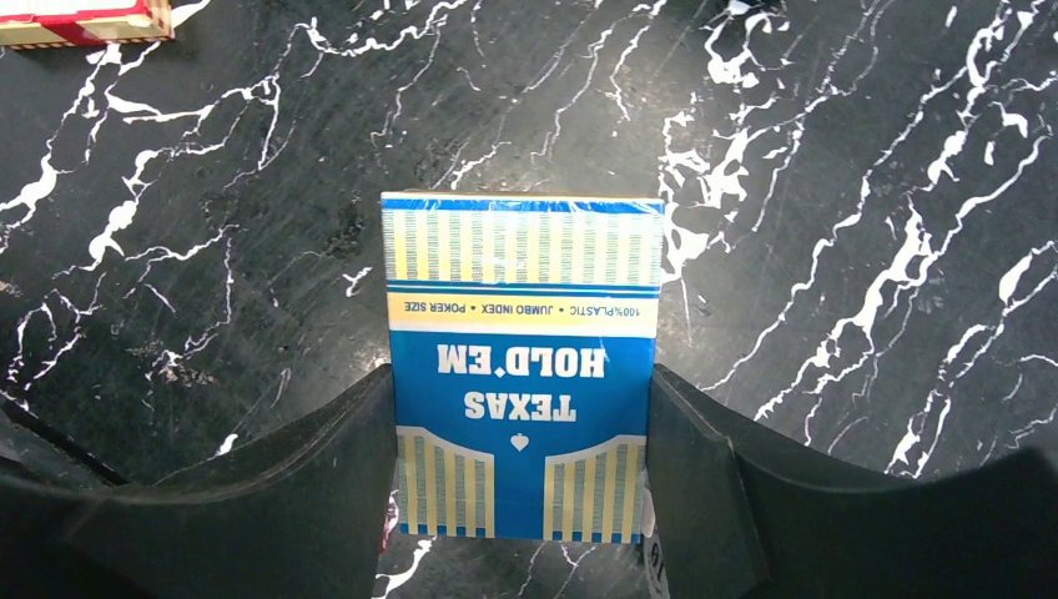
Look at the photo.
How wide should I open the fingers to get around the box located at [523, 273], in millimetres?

63 mm

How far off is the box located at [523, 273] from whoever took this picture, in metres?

0.126 m

